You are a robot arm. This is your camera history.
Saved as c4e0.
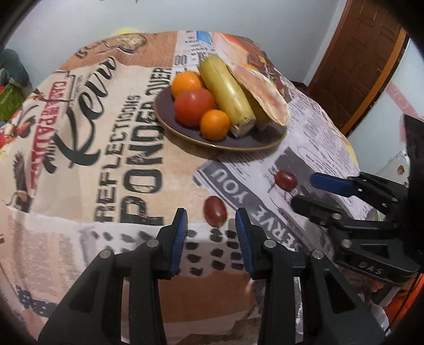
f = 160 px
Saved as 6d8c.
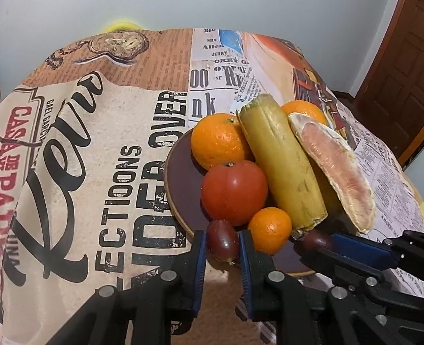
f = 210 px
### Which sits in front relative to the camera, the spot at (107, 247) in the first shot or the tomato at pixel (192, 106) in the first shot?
spot at (107, 247) in the first shot

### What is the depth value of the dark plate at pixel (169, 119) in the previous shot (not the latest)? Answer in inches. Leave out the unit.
7.1

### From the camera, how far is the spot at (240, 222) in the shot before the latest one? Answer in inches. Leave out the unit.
4.0

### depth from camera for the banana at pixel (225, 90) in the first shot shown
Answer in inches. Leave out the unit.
6.8

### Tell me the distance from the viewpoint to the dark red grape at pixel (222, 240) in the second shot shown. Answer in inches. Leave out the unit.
4.6

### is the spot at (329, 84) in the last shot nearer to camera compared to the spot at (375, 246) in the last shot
nope

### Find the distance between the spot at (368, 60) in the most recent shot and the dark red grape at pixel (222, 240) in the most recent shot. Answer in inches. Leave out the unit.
89.8

